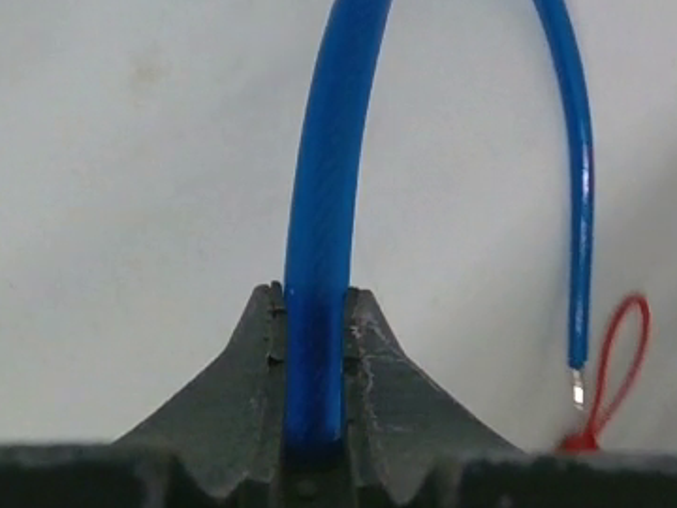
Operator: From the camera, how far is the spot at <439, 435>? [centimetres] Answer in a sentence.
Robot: The distance from the camera to the spot at <439, 435> is 8.4cm.
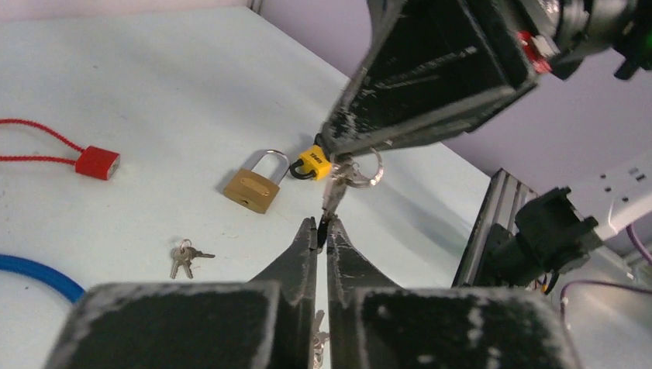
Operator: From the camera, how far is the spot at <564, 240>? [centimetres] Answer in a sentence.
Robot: The distance from the camera to the spot at <564, 240> is 38.4cm.
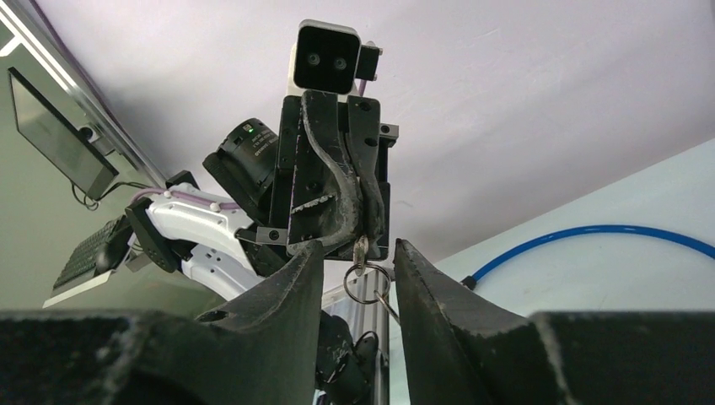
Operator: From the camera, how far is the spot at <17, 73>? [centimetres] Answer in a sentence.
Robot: The distance from the camera to the spot at <17, 73> is 58.8cm.
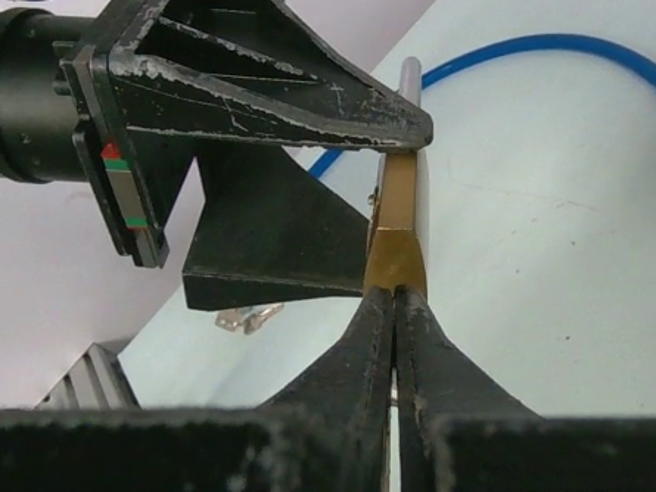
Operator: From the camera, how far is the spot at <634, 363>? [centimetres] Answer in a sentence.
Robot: The distance from the camera to the spot at <634, 363> is 29.4cm.
